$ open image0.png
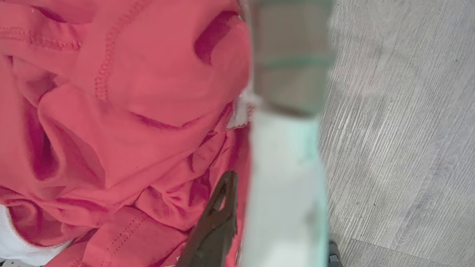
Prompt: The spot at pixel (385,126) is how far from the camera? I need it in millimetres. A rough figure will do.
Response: 358 millimetres.

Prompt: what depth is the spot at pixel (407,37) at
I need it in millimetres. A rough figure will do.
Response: 324 millimetres.

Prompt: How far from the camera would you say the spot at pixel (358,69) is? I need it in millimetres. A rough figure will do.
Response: 340 millimetres.

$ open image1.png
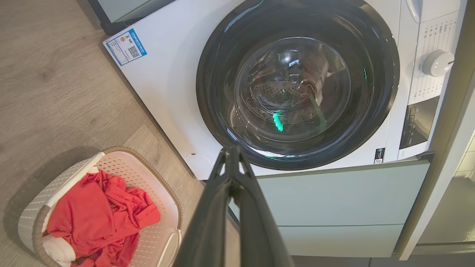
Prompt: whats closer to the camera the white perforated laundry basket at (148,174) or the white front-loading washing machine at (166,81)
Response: The white perforated laundry basket.

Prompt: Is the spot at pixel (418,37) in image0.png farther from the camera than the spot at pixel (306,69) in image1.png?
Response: No.

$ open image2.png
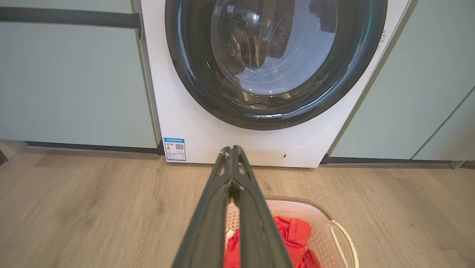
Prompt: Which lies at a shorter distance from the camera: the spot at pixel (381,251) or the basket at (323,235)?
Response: The basket at (323,235).

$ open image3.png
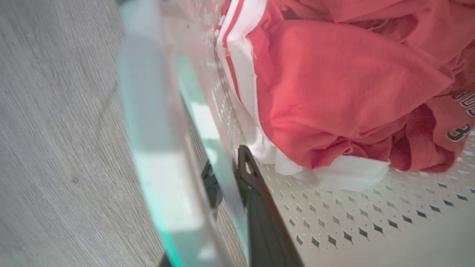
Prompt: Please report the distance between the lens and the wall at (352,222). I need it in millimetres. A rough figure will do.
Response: 154 millimetres.

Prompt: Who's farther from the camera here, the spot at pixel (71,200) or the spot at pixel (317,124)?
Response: The spot at pixel (71,200).

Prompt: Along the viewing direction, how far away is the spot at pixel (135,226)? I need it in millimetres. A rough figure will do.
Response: 302 millimetres.

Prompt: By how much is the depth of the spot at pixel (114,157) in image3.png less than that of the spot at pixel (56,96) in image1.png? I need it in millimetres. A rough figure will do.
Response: 145 millimetres.

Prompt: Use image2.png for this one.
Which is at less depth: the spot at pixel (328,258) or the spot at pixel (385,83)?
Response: The spot at pixel (328,258).

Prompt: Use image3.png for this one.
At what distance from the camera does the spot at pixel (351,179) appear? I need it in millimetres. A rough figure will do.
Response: 163 millimetres.

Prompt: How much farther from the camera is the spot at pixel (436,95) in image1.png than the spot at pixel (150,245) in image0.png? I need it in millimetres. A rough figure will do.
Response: 300 millimetres.

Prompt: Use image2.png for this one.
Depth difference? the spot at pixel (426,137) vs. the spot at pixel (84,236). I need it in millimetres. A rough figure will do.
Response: 249 millimetres.

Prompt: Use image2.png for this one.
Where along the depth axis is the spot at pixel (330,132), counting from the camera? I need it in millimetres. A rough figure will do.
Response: 638 millimetres.

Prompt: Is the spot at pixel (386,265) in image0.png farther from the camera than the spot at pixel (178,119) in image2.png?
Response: No.

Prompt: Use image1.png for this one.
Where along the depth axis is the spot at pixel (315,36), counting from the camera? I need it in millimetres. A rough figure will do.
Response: 388 millimetres.

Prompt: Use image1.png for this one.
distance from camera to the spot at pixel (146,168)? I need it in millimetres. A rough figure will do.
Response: 436 millimetres.

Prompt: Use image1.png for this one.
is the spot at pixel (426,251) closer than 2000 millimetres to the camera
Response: Yes.

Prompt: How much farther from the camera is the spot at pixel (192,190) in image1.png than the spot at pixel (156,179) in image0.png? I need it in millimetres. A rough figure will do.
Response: 654 millimetres.

